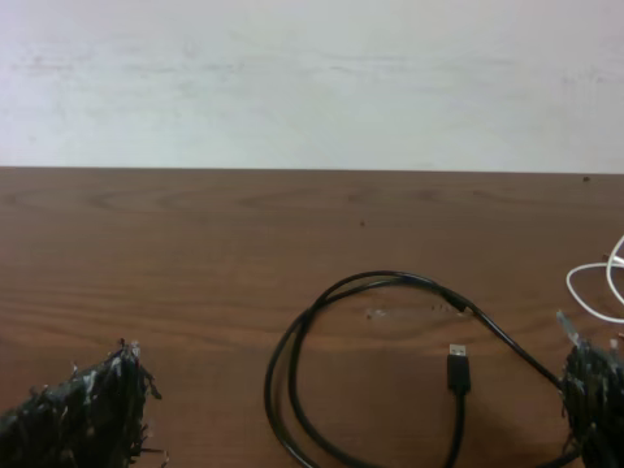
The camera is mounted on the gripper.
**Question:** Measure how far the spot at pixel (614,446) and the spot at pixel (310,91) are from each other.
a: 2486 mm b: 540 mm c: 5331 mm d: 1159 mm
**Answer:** b

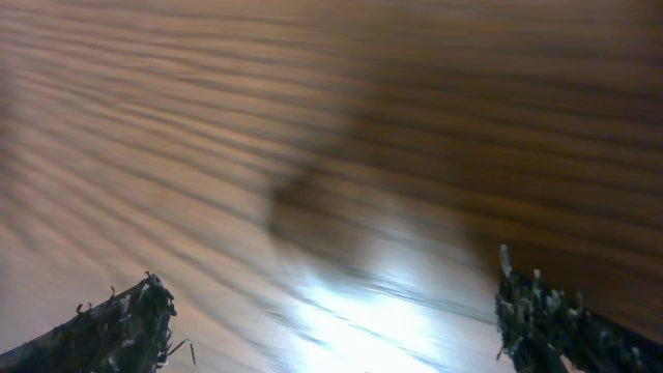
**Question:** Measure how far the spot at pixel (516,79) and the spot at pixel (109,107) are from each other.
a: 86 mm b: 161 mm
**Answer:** b

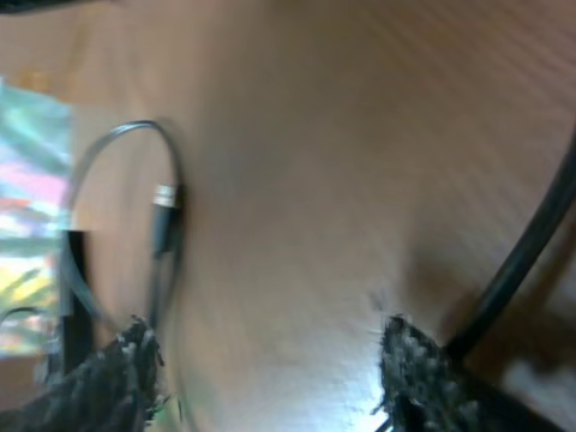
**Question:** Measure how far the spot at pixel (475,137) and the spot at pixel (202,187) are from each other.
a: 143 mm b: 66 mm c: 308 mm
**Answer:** a

